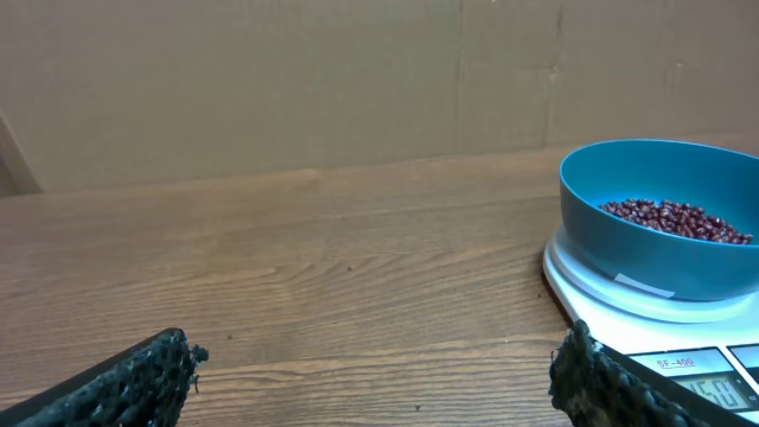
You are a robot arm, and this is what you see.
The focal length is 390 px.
Which direction and how far sideways to align the fingertips with the bowl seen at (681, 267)?
0.190 m right, roughly.
How much do the fingers need to go left or right to get in line with the display seen at (713, 387)?
Estimate: 0.204 m right.
In which direction and by how much should the end effector translate sideways to align with the white kitchen scale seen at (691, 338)?
It's 0.212 m right.
